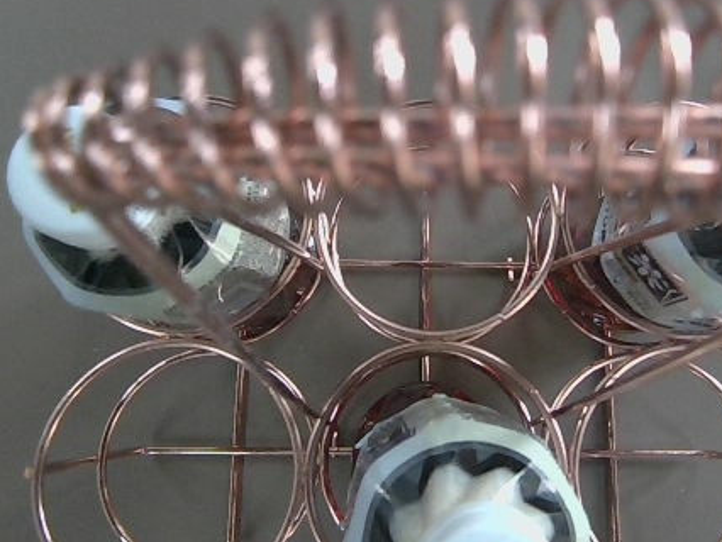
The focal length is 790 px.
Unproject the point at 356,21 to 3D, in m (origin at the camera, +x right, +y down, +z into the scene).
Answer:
(-0.002, -0.132, 0.412)

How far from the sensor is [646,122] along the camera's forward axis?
10.0cm

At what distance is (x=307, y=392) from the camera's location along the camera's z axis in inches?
15.04

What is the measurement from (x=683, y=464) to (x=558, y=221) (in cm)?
15.0

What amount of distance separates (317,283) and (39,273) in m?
0.14

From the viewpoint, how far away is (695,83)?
1.303 feet

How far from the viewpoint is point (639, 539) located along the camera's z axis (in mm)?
365

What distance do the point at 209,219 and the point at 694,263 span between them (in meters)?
0.13

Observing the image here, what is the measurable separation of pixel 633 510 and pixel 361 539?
215mm

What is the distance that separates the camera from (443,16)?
408 mm

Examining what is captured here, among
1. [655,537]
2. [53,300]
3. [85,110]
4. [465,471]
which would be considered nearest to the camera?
[85,110]

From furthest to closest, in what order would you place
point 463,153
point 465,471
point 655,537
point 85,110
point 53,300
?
point 53,300
point 655,537
point 465,471
point 85,110
point 463,153

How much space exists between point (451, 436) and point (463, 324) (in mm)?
183

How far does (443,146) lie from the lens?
95 mm

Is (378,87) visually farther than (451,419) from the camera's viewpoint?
Yes

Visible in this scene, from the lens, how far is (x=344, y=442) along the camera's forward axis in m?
0.38

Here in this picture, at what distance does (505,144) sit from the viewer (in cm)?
9.2

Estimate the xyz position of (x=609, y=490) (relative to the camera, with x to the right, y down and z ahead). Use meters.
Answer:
(0.116, 0.103, 0.368)

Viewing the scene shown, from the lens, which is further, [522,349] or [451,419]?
[522,349]

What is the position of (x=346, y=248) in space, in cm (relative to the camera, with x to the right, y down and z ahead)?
(-0.7, -1.1, 39.2)

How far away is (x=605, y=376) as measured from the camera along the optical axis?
0.38 meters

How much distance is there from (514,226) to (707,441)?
0.452 ft

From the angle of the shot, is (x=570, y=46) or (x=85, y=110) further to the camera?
(x=570, y=46)
